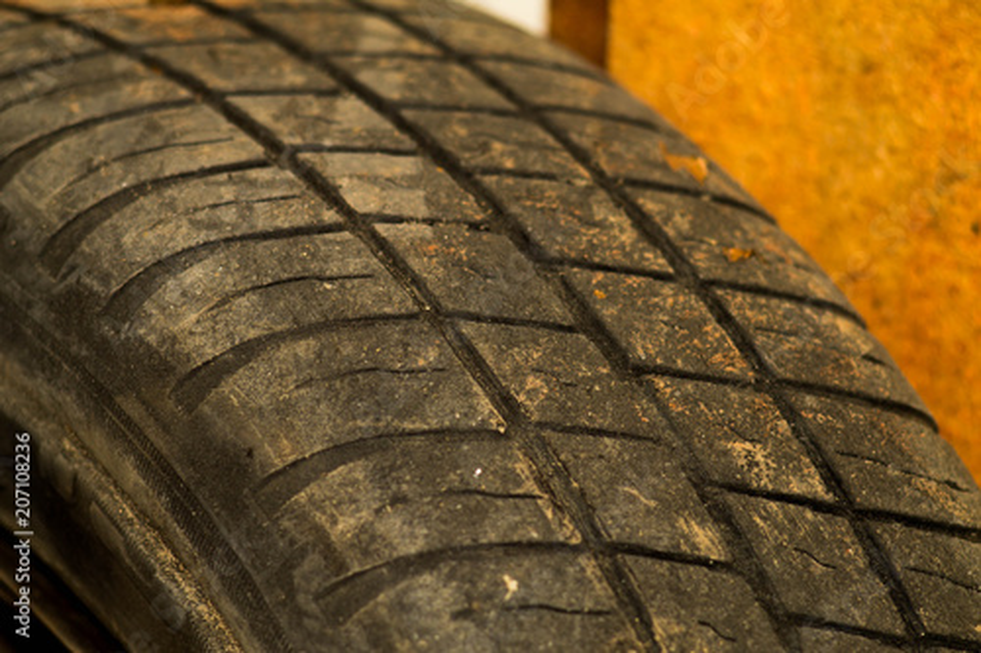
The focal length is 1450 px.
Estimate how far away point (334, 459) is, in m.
0.21
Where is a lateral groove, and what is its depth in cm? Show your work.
Position in the image: (116, 204)
Opposite edges: (42, 250), (261, 159)
Size in pixels = sqrt((261 - 42)^2 + (250 - 159)^2) = 237 px
True size: about 4.0 cm
Distance from the camera = focal length * true size / size in pixels = 1450 * 4.0 / 237 = 24.5 cm
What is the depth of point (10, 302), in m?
0.25
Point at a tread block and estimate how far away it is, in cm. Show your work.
Position in the image: (479, 604)
Opposite edges: (310, 620), (613, 601)
Size in pixels = sqrt((613 - 310)^2 + (620 - 601)^2) = 304 px
True size: about 4.2 cm
Distance from the camera = focal length * true size / size in pixels = 1450 * 4.2 / 304 = 20.0 cm
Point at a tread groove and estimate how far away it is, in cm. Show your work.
Position in the image: (185, 261)
Opposite edges: (101, 310), (340, 226)
Size in pixels = sqrt((340 - 101)^2 + (310 - 226)^2) = 253 px
True size: about 4.1 cm
Distance from the camera = focal length * true size / size in pixels = 1450 * 4.1 / 253 = 23.5 cm
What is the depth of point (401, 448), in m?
0.21
